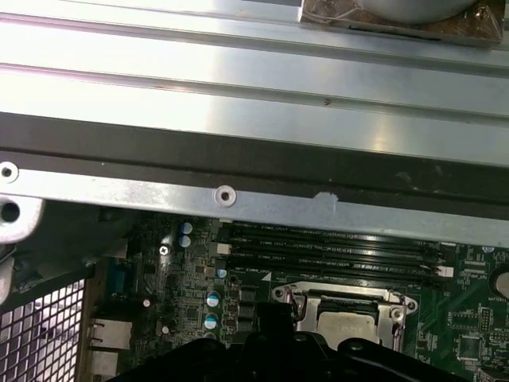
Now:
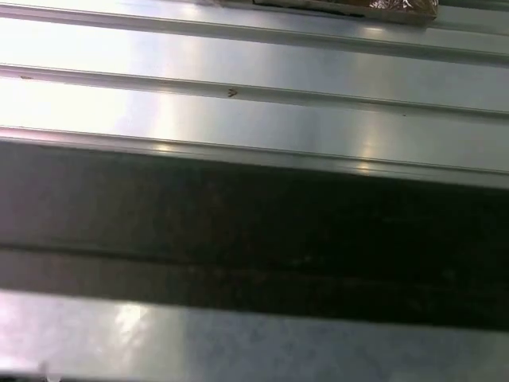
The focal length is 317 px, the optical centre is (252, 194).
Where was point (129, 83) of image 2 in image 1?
[246, 93]
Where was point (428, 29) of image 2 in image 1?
[492, 51]
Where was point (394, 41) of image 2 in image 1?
[463, 61]
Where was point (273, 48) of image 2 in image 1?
[363, 66]
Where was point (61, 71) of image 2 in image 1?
[192, 82]
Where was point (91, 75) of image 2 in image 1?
[216, 86]
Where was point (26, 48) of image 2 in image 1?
[163, 63]
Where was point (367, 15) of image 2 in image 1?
[442, 39]
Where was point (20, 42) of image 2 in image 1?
[158, 58]
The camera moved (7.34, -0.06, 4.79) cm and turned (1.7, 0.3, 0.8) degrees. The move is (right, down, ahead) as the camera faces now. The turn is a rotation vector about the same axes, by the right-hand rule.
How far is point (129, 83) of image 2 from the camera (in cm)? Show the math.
Same point in image 1: (246, 93)
Lens distortion: small
With the camera's turn undone = (246, 93) rotated by (-1.7, -0.3, -0.8) degrees = (243, 103)
Parallax in x = 243 - 129 = 114 px
Pixels from centre = 243 - 252 = -9 px
Depth = (focal length * move right - pixels from centre * move ahead) / parallax = (317 * 7.34 - (-9) * 4.79) / 114 = (2326.78 - (-43.11)) / 114 = 2369.89 / 114 = 20.8 cm
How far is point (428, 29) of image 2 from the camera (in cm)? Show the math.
Same point in image 1: (492, 51)
Lens distortion: small
With the camera's turn undone = (492, 51) rotated by (-1.7, -0.3, -0.8) degrees = (484, 59)
Parallax in x = 484 - 428 = 56 px
Pixels from centre = 484 - 252 = 232 px
Depth = (focal length * move right - pixels from centre * move ahead) / parallax = (317 * 7.34 - 232 * 4.79) / 56 = (2326.78 - 1111.28) / 56 = 1215.5 / 56 = 21.7 cm
